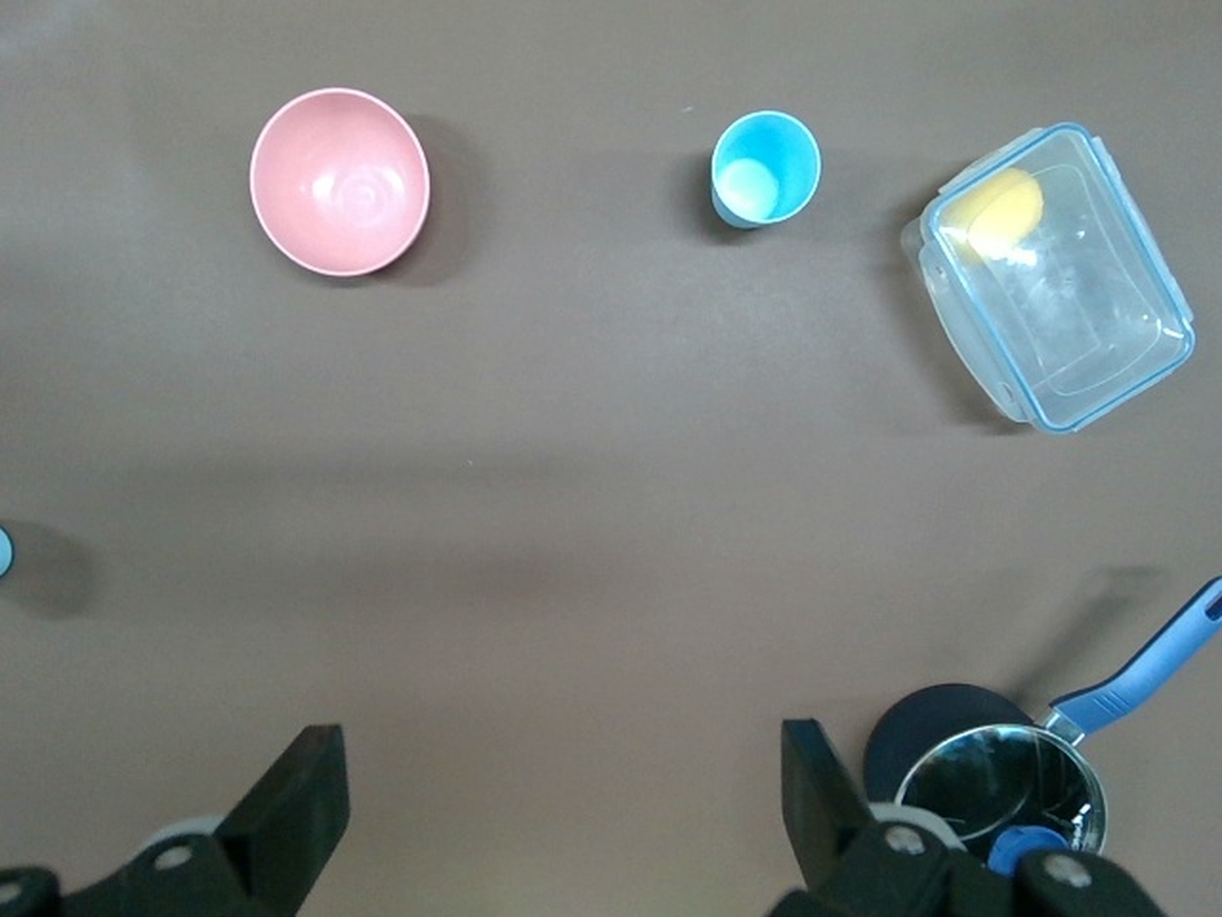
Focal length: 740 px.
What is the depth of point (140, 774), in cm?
66.8
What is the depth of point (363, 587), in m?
0.640
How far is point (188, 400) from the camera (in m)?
0.620
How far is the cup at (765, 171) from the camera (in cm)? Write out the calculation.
True span ≈ 8.6 cm
Edge pixels: (765, 111), (765, 224)
Span in the image = 224 - 111 = 113 px
Distance from the camera = focal length · true span / span in the image = 740 · 8.6 / 113 = 56.3 cm
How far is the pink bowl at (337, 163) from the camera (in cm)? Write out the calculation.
True span ≈ 13.4 cm
Edge pixels: (277, 245), (401, 120)
Span in the image = √((401 - 277)² + (245 - 120)²) = 176 px
Distance from the camera = focal length · true span / span in the image = 740 · 13.4 / 176 = 56.3 cm
